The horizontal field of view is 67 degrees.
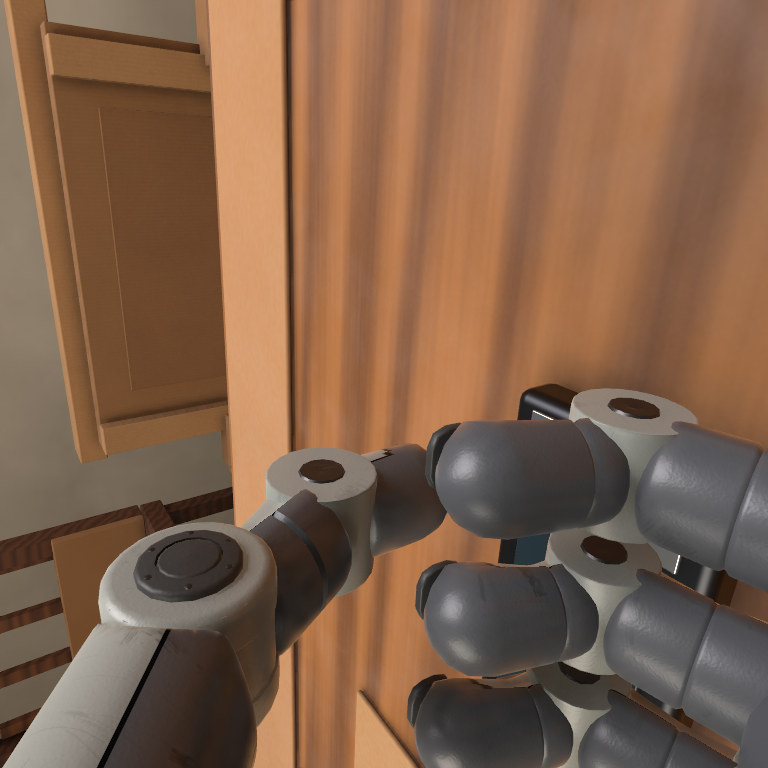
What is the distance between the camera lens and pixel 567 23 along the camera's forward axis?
19.2 centimetres

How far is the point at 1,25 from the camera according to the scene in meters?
1.87

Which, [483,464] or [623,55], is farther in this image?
[623,55]

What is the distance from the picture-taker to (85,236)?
1.60 metres

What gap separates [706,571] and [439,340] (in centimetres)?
14.7

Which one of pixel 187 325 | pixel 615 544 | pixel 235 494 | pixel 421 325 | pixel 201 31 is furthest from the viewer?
pixel 187 325

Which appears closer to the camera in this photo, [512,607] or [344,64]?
[512,607]

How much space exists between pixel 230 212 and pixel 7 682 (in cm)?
223.6

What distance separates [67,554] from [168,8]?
193.3 centimetres

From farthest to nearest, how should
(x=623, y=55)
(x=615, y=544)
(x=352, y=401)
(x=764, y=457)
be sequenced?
1. (x=352, y=401)
2. (x=623, y=55)
3. (x=615, y=544)
4. (x=764, y=457)

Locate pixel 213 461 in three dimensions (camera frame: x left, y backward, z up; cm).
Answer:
(81.5, -279.3, -37.1)

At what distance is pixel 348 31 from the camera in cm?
29.3

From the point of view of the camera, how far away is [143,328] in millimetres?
1767

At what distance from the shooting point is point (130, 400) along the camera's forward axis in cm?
181.6

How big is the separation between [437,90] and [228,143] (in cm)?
23.1

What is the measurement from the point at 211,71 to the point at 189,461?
2.48m

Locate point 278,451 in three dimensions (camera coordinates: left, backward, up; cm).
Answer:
(8.1, -44.7, -5.2)

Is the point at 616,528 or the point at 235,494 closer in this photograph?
the point at 616,528

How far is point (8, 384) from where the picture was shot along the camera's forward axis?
2.20 meters

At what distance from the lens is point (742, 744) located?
0.09m

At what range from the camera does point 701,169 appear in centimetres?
16.5

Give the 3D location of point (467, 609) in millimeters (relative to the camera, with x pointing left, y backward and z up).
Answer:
(-15, -103, -40)

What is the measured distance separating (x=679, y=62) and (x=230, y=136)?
1.095 feet
